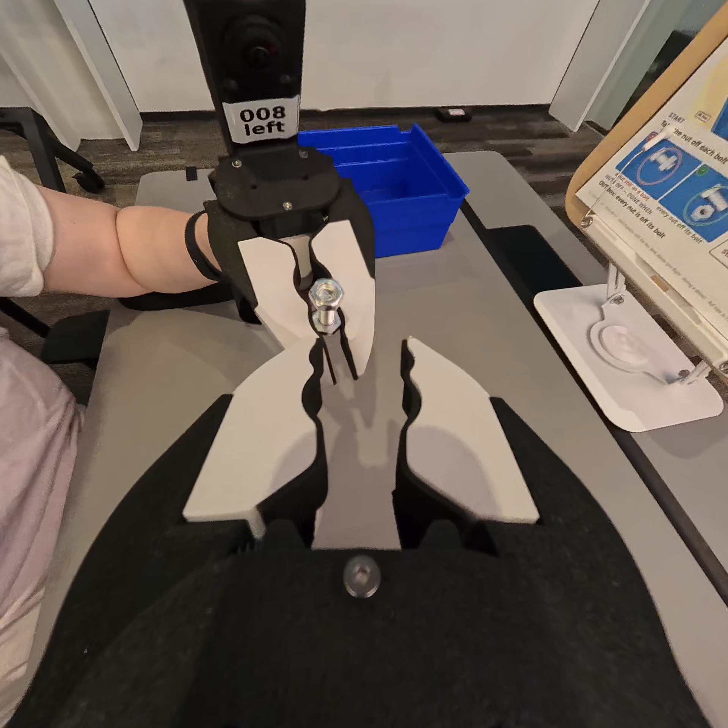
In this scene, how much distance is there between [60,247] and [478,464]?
1.394ft

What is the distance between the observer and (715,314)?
0.26 meters

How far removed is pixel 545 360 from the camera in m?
0.41

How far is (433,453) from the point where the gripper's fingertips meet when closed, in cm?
7.7

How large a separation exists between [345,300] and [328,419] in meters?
0.21

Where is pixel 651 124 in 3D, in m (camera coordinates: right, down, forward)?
(0.285, -0.237, 0.302)

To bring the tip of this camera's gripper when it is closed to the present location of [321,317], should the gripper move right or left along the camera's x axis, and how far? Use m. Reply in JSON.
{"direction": "left", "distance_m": 0.021}

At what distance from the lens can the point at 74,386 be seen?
1097 mm

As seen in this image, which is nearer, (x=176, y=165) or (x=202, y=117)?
(x=176, y=165)

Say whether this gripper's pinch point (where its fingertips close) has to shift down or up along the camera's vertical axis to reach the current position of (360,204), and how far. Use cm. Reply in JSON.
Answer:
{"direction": "up", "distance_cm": 8.7}

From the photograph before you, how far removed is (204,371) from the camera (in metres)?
0.37

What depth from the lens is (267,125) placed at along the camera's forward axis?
0.564ft

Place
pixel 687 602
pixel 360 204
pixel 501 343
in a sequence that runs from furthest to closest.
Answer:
pixel 501 343 → pixel 687 602 → pixel 360 204

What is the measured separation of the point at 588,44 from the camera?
2.35 m

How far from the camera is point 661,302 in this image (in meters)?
0.28

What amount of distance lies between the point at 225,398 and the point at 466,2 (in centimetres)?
325.2

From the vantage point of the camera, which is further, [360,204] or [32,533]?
[32,533]

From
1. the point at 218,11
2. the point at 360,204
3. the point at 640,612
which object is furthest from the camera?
the point at 360,204

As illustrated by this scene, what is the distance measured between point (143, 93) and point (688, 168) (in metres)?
2.97

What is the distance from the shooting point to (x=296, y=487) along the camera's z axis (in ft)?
0.22

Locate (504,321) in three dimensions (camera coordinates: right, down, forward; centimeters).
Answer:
(20.2, -6.1, 44.0)

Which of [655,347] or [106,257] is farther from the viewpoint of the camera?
[655,347]

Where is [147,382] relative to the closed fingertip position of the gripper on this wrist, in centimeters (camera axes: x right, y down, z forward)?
(-25.5, 3.1, 21.8)

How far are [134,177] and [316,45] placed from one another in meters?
1.50

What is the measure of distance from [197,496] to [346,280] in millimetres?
130

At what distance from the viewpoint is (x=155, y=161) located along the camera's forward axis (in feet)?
6.25

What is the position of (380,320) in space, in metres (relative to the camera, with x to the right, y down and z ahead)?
(0.023, -0.061, 0.428)
